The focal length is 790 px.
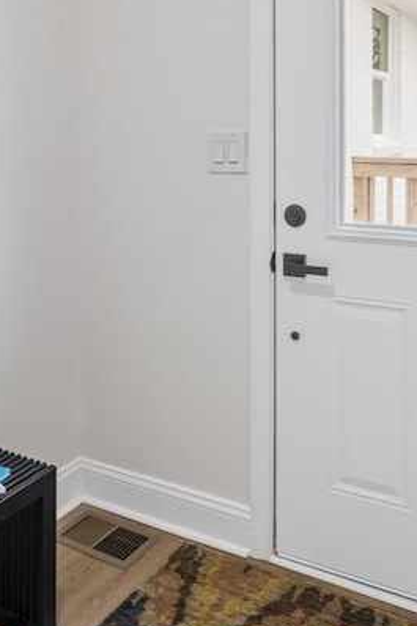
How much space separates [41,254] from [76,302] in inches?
10.3

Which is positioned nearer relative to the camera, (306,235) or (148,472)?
(306,235)

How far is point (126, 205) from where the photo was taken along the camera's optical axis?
254 cm

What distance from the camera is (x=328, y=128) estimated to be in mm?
2136

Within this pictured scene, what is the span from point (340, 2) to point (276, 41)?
210 mm

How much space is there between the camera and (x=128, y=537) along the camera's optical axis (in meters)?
2.61

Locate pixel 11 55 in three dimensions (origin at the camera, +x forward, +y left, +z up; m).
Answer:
(2.26, 0.59, 0.78)

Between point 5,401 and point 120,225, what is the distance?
2.16 ft

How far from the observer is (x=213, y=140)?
2.33 meters

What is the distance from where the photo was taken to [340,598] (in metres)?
2.31

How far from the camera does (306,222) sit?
2227mm

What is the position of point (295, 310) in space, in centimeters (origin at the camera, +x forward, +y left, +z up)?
(230, -25, 2)

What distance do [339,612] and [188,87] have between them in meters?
1.52

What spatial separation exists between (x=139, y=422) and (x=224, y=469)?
337 millimetres

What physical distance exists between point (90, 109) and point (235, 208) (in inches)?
24.9

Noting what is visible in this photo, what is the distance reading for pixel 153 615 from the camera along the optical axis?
221cm

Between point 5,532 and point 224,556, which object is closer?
point 5,532

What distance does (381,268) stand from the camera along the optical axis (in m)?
2.15

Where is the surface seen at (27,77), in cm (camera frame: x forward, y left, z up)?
(234, 56, 73)

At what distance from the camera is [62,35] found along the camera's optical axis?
2459 millimetres
